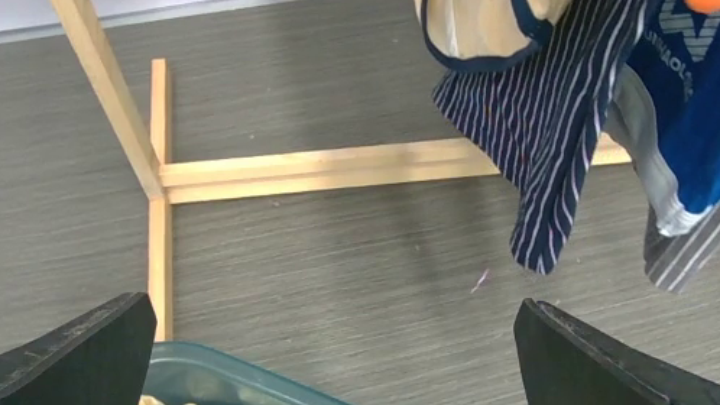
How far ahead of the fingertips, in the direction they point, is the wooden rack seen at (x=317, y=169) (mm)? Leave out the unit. 283
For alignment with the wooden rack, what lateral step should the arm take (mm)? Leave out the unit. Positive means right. -16
